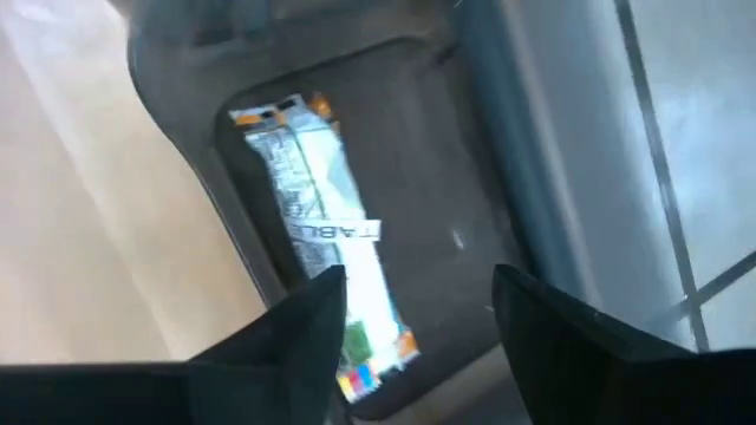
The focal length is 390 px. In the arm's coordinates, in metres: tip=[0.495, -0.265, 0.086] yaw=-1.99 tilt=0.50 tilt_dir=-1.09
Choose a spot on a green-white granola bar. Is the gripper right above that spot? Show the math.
Green-white granola bar: pixel (363, 281)
Spot straight below the gripper: (369, 262)
Gap right in the image ≈ -0.003 m
Gap up in the image ≈ -0.008 m
Image right, in the arm's axes = (cos(yaw), sin(yaw)) = (cos(-1.99), sin(-1.99)) = (-0.407, -0.913)
Image up, in the arm's axes = (-sin(yaw), cos(yaw)) = (0.913, -0.407)
Move = gap right * image right + gap up * image up = -0.003 * (-0.407, -0.913) + (-0.008) * (0.913, -0.407) = (-0.006, 0.006) m
Target = tip + move = (0.495, -0.265) + (-0.006, 0.006) = (0.489, -0.259) m
Length of the move = sqrt((-0.006)^2 + 0.006^2) = 0.008 m
Lined up (within 0.02 m)? 0.008 < 0.02, so yes
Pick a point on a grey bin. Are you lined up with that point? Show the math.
Grey bin: pixel (474, 177)
Spot straight below the gripper: (369, 262)
Gap right in the image ≈ 0.068 m
Gap up in the image ≈ 0.040 m
Image right, in the arm's axes = (cos(yaw), sin(yaw)) = (cos(-1.99), sin(-1.99)) = (-0.407, -0.913)
Image up, in the arm's axes = (-sin(yaw), cos(yaw)) = (0.913, -0.407)
Move = gap right * image right + gap up * image up = 0.068 * (-0.407, -0.913) + 0.040 * (0.913, -0.407) = (0.009, -0.078) m
Target = tip + move = (0.495, -0.265) + (0.009, -0.078) = (0.504, -0.343) m
Length of the move = sqrt(0.009^2 + (-0.078)^2) = 0.079 m
Lined up (within 0.02 m)? 0.079 >= 0.02, so no
